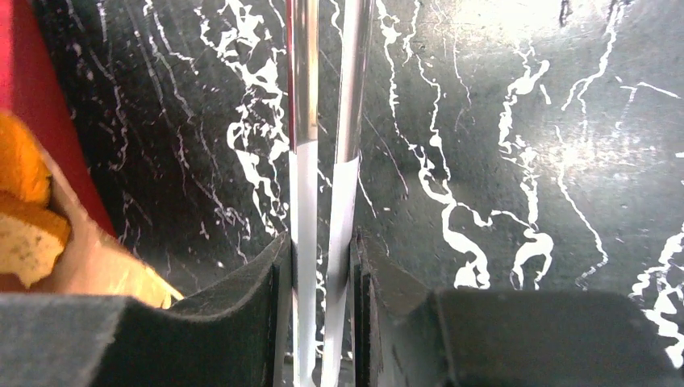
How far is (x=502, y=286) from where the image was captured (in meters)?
0.234

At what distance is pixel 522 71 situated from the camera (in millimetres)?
190

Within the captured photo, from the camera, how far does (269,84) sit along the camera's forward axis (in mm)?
243

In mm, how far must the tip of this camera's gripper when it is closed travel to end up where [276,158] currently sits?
128

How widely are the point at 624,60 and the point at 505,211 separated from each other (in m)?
0.098

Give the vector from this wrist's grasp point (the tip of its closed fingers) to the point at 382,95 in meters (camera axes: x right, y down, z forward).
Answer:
(0.034, -0.081, 0.070)

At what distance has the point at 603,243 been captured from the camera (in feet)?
0.670

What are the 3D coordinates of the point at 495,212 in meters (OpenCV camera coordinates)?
(0.097, 0.010, 0.220)

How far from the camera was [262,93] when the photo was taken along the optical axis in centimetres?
24.7

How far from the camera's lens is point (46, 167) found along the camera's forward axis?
1.003 feet

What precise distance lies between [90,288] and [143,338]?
354 millimetres

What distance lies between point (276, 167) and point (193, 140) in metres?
0.077

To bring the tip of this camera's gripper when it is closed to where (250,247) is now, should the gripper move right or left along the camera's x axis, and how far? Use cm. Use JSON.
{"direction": "left", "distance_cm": 7.0}

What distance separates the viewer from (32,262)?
302 millimetres

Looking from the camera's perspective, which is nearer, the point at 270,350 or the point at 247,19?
the point at 270,350

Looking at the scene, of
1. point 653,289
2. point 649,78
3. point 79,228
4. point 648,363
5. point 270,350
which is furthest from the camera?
point 79,228

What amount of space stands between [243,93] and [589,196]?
0.762ft

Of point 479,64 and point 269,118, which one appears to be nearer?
point 479,64

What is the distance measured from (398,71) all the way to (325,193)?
97 millimetres

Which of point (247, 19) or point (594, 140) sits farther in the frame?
point (247, 19)

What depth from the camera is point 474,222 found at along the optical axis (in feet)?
0.743

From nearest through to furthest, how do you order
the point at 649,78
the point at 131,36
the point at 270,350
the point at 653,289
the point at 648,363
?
1. the point at 648,363
2. the point at 270,350
3. the point at 649,78
4. the point at 653,289
5. the point at 131,36

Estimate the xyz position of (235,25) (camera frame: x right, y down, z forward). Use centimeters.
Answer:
(-7.3, -11.7, 23.7)

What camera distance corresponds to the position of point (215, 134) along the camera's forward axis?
10.71 inches

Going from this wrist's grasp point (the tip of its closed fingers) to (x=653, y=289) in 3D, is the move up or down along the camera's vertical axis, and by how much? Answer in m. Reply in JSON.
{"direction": "down", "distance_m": 0.037}

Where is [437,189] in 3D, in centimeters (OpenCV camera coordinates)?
(6.2, -0.5, 22.8)

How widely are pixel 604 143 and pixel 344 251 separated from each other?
0.158m
